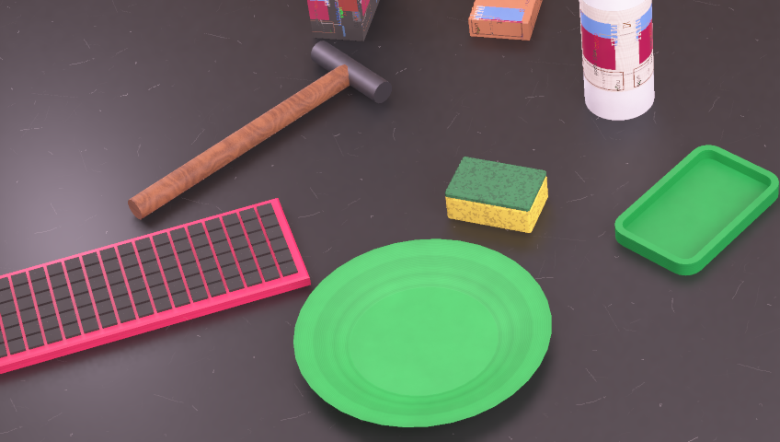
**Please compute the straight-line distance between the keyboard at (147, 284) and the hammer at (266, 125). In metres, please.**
0.25 meters

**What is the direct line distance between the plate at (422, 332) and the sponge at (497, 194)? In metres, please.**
0.18 meters

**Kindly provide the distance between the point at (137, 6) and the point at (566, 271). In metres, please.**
0.70 meters

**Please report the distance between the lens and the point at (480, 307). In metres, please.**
2.17 meters

